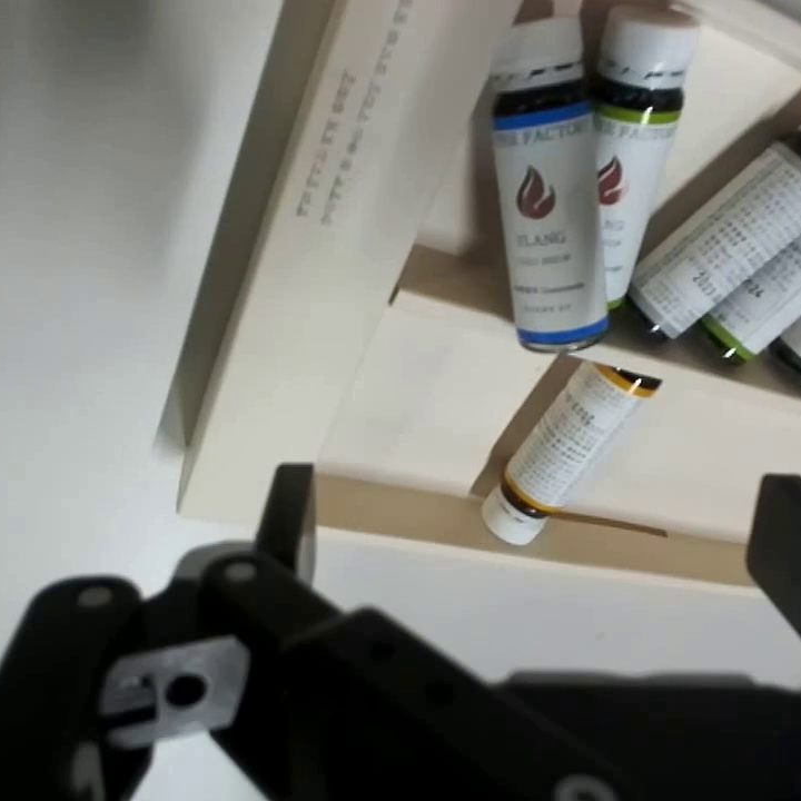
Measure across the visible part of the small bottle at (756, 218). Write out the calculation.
Real size ≈ 2.3 cm
Edge pixels: (728, 184), (781, 248)
Size in pixels = sqrt((781 - 728)^2 + (248 - 184)^2) = 83 px
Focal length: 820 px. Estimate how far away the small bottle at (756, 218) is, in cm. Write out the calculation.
Distance from the camera = focal length * real size / size in pixels = 820 * 2.3 / 83 = 22.7 cm
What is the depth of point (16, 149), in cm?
20.0
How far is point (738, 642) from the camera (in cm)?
40.8
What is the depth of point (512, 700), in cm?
8.4
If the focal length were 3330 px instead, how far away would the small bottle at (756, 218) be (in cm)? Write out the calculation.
Distance from the camera = focal length * real size / size in pixels = 3330 * 2.3 / 83 = 92.3 cm
